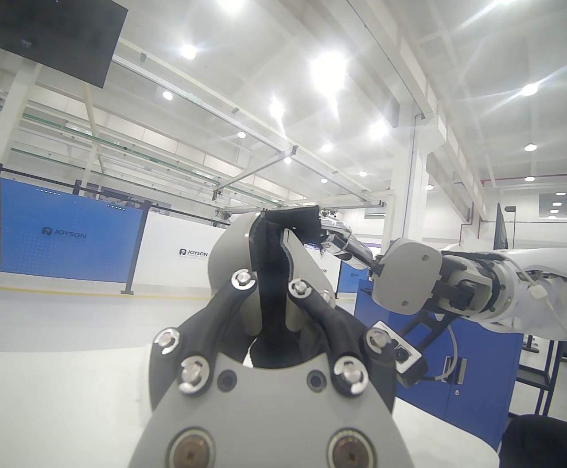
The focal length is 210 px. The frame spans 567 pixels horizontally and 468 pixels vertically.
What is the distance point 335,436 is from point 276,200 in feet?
23.22

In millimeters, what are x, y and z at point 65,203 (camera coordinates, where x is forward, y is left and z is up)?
(2211, 2320, 336)

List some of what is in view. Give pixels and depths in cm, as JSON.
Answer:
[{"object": "black lock", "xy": [269, 265], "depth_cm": 12.3}]

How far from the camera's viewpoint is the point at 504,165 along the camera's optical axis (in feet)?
16.62

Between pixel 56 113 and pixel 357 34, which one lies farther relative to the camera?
pixel 56 113

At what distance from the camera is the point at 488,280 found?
17.0 cm

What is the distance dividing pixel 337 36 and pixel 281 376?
4.50m

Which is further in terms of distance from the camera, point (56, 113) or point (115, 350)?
point (56, 113)

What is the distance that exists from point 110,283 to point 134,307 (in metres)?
0.65

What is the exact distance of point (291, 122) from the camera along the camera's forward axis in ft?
15.47

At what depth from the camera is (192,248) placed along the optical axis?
9.872 ft

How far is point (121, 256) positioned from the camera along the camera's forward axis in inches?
100.34

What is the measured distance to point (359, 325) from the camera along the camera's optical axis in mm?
79

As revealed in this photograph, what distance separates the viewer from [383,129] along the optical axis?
14.885 feet

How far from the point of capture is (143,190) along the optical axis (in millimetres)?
6117

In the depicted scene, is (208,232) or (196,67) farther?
(196,67)

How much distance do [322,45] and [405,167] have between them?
3010 mm

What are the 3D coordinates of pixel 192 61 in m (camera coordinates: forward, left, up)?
(3.644, 1.494, 3.088)
